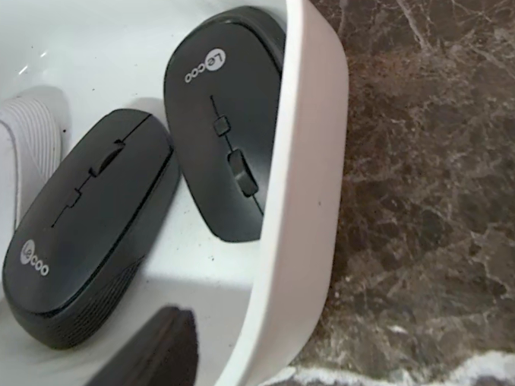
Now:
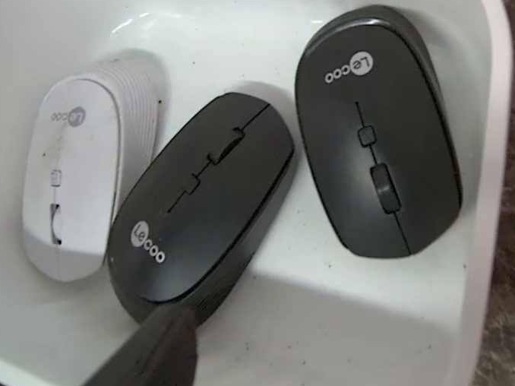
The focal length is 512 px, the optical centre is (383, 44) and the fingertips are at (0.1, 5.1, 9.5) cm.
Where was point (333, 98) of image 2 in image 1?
[193, 96]
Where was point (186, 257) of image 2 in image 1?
[73, 268]
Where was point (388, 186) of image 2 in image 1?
[244, 170]
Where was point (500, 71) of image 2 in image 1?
[296, 37]
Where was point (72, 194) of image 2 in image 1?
out of view
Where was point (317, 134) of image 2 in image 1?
[182, 133]
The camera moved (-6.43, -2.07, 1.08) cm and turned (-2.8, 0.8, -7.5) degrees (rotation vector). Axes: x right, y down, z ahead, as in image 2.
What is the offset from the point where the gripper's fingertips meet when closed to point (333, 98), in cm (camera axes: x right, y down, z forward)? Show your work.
Match in image 1: (193, 96)
Lens distortion: small
With the camera's turn undone = (193, 96) rotated by (2.8, -0.8, 7.5) degrees = (182, 45)
Shift in x = 182 - 333 = -151 px
Pixels from centre = 182 - 383 = -201 px
Depth = (focal length × move right - pixels from centre × move ahead) / shift = (512 × (-6.43) - (-201) × 1.08) / (-151) = (-3292.16 - (-217.08)) / (-151) = -3075.08 / (-151) = 20.4 cm
Right of the camera = (x - centre x) × depth / focal length = (333 - 383) × 20.4 / 512 = -2.0 cm
Down from the camera = (y - centre y) × depth / focal length = (98 - 44) × 20.4 / 512 = 2.2 cm
Offset = (right, down, depth) - fingertips = (-2.0, 2.2, 20.4) - (0.1, 5.1, 9.5) = (-2.1, -2.9, 10.9) cm
Between the fingers? no
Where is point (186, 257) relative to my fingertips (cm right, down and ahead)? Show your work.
Match in image 1: (73, 268)
Lens distortion: small
With the camera's turn undone = (73, 268) rotated by (2.8, -0.8, 7.5) degrees = (44, 199)
Shift in x = 44 - 186 = -142 px
Pixels from centre = 44 - 383 = -339 px
Depth = (focal length × move right - pixels from centre × move ahead) / shift = (512 × (-6.43) - (-339) × 1.08) / (-142) = (-3292.16 - (-366.12)) / (-142) = -2926.04 / (-142) = 20.6 cm
Right of the camera ≈ -7.9 cm
Down from the camera ≈ 8.0 cm
Offset = (right, down, depth) - fingertips = (-7.9, 8.0, 20.6) - (0.1, 5.1, 9.5) = (-8.0, 2.9, 11.1) cm
Between the fingers? no
